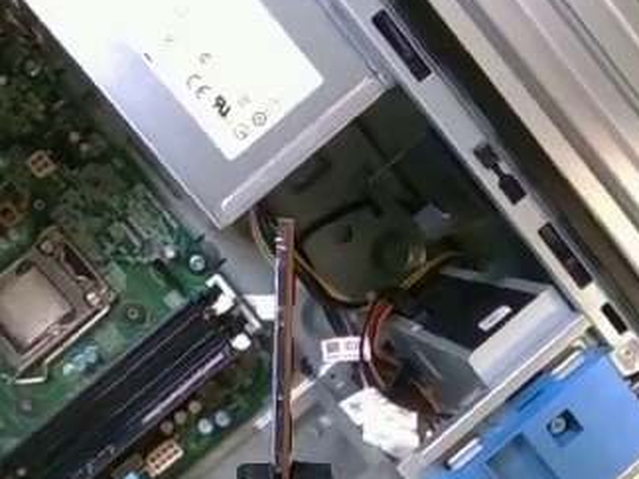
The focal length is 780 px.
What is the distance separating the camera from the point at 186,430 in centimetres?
40.9

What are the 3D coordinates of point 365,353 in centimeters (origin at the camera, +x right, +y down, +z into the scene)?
(2.3, 5.8, 40.1)

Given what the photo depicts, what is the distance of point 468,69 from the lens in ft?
0.882

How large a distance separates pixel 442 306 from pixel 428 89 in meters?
0.116

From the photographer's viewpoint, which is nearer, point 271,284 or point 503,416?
point 503,416

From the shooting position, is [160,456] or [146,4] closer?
[146,4]

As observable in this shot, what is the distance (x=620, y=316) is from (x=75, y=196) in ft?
0.857

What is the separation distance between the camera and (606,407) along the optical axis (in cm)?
28.5

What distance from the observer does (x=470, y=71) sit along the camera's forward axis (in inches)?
10.59

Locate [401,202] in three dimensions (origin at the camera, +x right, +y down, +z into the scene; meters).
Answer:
(0.044, -0.020, 0.439)

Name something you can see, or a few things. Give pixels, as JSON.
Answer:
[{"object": "ram", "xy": [284, 343]}]

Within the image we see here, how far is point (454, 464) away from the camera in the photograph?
11.10 inches

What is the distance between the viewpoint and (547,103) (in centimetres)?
45.7

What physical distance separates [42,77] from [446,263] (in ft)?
0.744

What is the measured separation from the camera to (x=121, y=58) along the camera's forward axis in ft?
0.858

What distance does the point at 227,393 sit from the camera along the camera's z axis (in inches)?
16.27

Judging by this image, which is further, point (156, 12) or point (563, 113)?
point (563, 113)

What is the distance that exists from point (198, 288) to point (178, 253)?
0.021 meters
